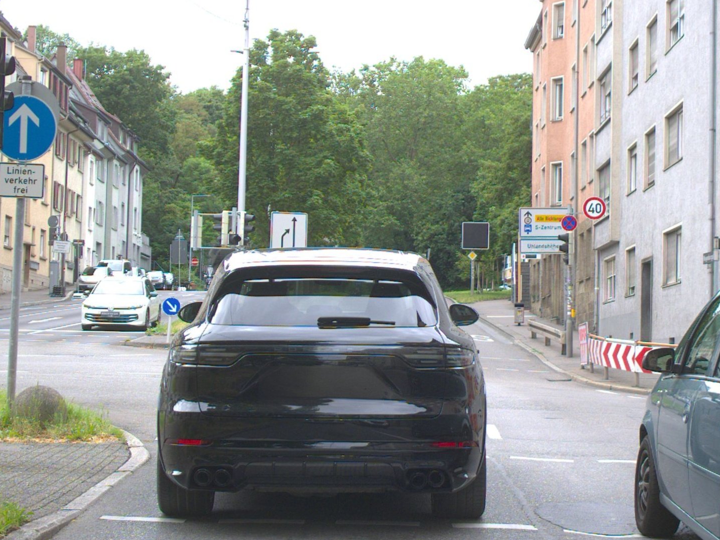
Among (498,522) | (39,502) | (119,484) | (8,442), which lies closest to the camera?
(498,522)

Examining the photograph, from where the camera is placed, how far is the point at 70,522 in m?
9.82

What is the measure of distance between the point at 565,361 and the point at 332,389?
3323cm

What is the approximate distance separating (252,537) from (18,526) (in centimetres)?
139

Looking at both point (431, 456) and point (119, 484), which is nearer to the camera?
point (431, 456)

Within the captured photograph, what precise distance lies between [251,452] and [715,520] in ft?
8.19

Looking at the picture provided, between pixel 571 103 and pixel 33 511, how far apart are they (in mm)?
53838

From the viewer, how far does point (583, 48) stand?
6064cm

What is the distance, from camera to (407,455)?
9.42 metres

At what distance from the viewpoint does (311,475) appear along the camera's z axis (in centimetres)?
933

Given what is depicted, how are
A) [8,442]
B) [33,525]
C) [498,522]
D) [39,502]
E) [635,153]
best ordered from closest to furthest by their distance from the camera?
[33,525], [498,522], [39,502], [8,442], [635,153]

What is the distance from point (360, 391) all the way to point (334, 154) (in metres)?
49.4

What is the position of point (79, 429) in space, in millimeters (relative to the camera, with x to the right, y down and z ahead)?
(-2416, 1365, 14790)

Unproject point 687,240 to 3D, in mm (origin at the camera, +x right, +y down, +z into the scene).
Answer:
(7501, -666, 39217)

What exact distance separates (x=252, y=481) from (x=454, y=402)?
3.88 ft

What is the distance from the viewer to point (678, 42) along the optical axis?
132ft

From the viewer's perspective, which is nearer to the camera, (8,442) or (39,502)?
(39,502)

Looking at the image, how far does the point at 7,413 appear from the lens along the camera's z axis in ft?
50.1

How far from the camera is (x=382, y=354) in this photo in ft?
31.0

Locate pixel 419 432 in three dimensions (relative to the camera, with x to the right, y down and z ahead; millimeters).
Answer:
(325, 887, 9443)

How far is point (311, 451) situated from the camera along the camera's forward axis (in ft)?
30.5

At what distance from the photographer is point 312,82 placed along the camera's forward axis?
58.6 meters

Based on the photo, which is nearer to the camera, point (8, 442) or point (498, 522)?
point (498, 522)
